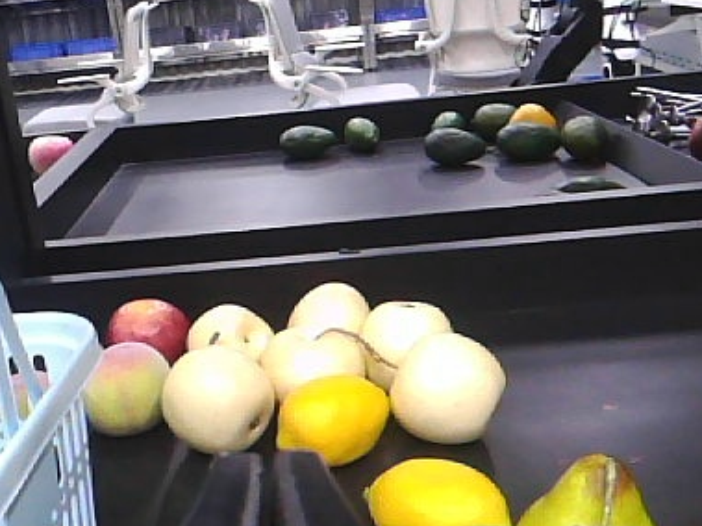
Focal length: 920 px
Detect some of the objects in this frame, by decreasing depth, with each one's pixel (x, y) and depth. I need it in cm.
1. green avocado: [362, 136]; 157.5 cm
2. green avocado: [302, 141]; 156.7 cm
3. green avocado: [489, 117]; 153.7 cm
4. yellow lemon: [530, 112]; 145.2 cm
5. green avocado: [447, 147]; 142.0 cm
6. green avocado: [517, 141]; 141.1 cm
7. green apple: [297, 356]; 70.7 cm
8. green apple: [215, 399]; 66.6 cm
9. green apple: [447, 388]; 64.7 cm
10. yellow lemon: [339, 417]; 64.3 cm

